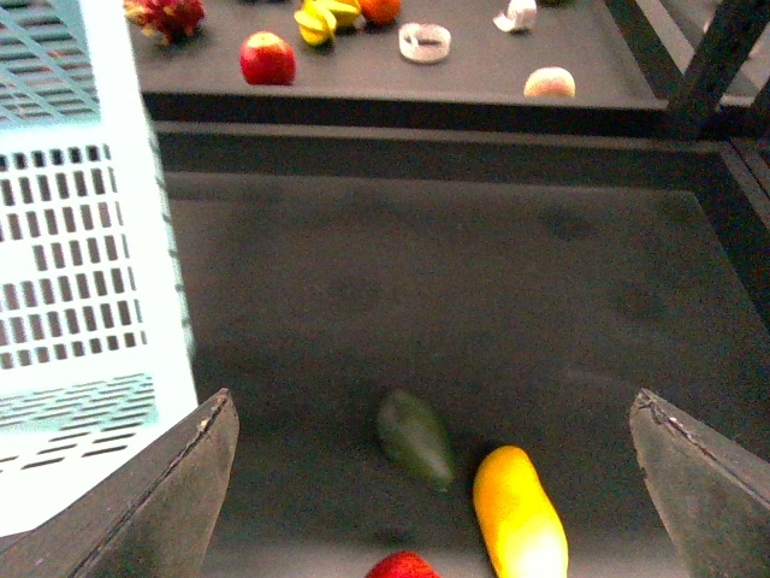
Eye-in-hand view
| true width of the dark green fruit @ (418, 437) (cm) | 5 |
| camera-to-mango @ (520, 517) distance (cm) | 38 |
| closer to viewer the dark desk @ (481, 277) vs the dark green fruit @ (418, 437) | dark green fruit |
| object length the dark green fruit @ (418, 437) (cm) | 8 |
